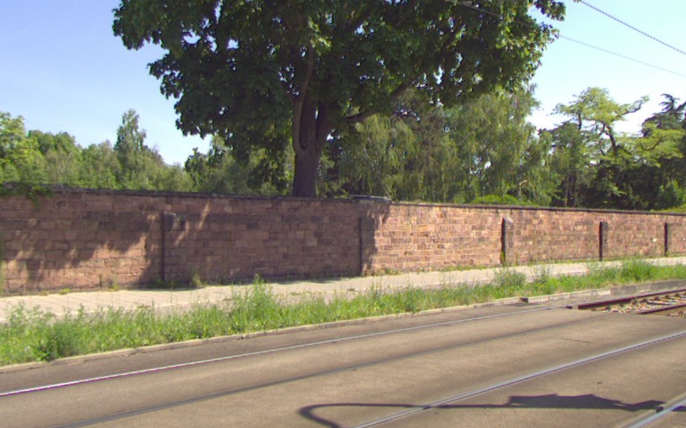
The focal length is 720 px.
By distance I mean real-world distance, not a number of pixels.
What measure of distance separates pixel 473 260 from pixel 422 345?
15.0m

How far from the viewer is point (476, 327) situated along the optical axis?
409 inches

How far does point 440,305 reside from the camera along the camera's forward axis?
1278cm

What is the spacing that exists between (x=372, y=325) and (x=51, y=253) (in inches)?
269

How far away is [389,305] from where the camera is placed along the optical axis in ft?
38.5

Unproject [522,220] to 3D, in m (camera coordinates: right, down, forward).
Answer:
(6.33, 0.23, 25.71)

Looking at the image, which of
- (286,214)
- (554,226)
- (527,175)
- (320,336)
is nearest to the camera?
(320,336)

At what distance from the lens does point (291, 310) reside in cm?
1085

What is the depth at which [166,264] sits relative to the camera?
1550 centimetres

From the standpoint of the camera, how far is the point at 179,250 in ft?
51.7

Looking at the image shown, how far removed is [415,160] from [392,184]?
10.1 m

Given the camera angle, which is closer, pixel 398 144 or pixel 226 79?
pixel 226 79

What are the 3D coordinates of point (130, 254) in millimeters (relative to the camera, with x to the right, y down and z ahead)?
(-4417, 806, 14943)

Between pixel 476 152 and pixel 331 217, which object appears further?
pixel 476 152

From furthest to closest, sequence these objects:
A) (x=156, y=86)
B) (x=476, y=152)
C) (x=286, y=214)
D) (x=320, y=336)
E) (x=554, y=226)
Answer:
1. (x=476, y=152)
2. (x=554, y=226)
3. (x=286, y=214)
4. (x=156, y=86)
5. (x=320, y=336)

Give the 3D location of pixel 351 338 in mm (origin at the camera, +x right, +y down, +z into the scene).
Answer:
(106, 1552, 9319)

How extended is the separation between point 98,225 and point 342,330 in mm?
6689

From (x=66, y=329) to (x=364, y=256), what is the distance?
39.4ft

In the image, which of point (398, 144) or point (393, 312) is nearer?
point (393, 312)

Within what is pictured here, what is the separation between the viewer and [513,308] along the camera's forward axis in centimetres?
1314

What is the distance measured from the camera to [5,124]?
7398 centimetres

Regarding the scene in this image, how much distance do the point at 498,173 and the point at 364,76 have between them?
3843 cm

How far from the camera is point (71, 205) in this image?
14057 millimetres
